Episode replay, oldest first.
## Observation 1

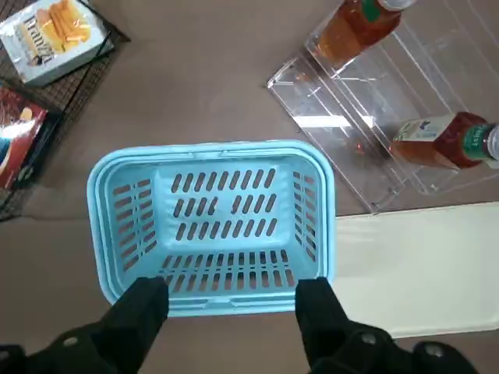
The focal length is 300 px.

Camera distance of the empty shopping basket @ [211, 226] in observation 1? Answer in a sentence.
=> The camera's distance to the empty shopping basket @ [211, 226] in observation 1 comes out to 578 mm.
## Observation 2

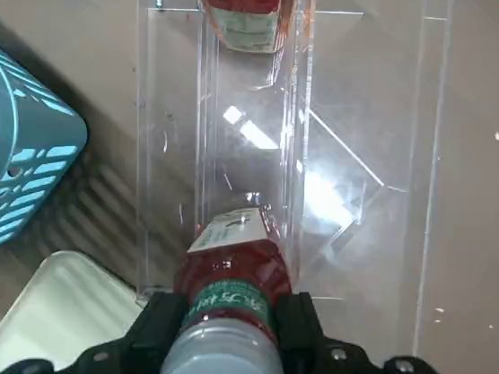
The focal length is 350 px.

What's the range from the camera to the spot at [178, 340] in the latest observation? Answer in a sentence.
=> From the lens, the spot at [178, 340] in the latest observation is about 111 mm away.
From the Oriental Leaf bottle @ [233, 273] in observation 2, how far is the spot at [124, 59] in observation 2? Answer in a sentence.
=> Between the Oriental Leaf bottle @ [233, 273] in observation 2 and the spot at [124, 59] in observation 2, the distance is 301 mm.
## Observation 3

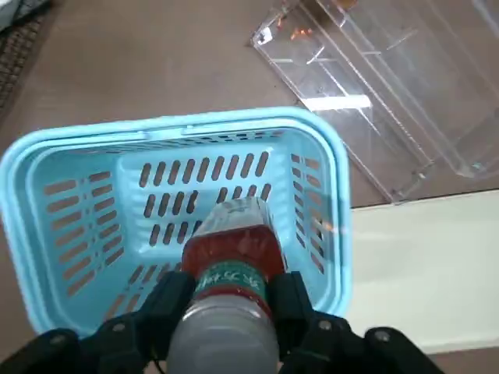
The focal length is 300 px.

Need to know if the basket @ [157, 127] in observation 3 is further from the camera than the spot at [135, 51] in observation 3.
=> nope
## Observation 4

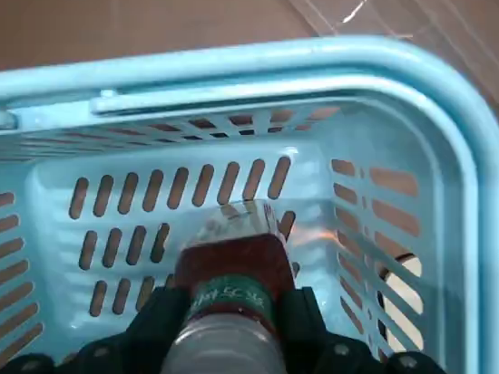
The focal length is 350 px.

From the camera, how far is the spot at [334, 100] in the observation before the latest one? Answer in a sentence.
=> From the lens, the spot at [334, 100] in the observation before the latest one is about 431 mm away.
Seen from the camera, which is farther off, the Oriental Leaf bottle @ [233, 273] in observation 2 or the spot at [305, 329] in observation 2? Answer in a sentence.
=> Measured from the camera, the farther of the Oriental Leaf bottle @ [233, 273] in observation 2 and the spot at [305, 329] in observation 2 is the Oriental Leaf bottle @ [233, 273] in observation 2.
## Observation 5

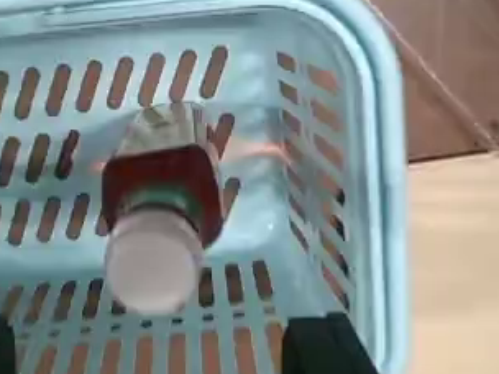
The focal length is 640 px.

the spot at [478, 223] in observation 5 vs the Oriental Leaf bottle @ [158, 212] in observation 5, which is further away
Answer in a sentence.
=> For the spot at [478, 223] in observation 5 versus the Oriental Leaf bottle @ [158, 212] in observation 5, the deeper object is the spot at [478, 223] in observation 5.
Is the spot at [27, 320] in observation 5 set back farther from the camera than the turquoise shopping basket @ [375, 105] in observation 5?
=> yep
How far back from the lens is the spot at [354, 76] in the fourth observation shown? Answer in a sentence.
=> The scene depth at the spot at [354, 76] in the fourth observation shown is 117 mm.
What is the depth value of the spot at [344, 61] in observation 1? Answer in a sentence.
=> The spot at [344, 61] in observation 1 is at a depth of 424 mm.
